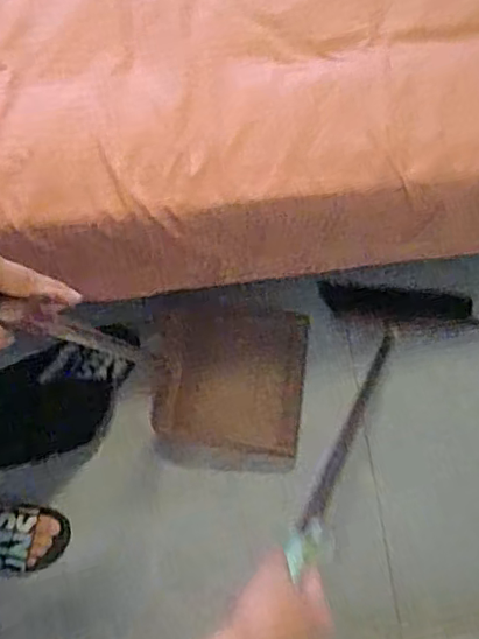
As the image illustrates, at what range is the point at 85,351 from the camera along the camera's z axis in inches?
45.84

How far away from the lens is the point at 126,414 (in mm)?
1196

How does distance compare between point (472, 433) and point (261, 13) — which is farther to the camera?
point (472, 433)

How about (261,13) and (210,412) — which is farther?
(210,412)

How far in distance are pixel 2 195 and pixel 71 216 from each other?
0.081m

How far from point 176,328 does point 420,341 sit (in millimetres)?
455

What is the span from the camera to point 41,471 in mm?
1158

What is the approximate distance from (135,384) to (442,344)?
22.83 inches

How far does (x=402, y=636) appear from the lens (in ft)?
3.976

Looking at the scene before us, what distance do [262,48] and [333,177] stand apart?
0.629 ft

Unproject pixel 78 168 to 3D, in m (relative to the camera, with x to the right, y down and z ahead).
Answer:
(-0.191, -0.180, 0.750)

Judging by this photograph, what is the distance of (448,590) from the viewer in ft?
3.982

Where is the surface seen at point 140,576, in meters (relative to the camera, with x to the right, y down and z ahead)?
(-0.178, 0.439, 1.225)

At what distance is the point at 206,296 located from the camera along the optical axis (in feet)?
3.814

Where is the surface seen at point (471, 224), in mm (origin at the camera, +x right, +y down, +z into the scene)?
(331, -142, 950)

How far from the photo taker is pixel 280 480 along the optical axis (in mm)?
1218

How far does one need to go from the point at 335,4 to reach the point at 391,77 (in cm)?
12.2

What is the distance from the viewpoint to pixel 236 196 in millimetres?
768

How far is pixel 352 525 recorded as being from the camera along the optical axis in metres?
1.197

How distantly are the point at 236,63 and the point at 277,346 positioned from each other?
1.759 feet
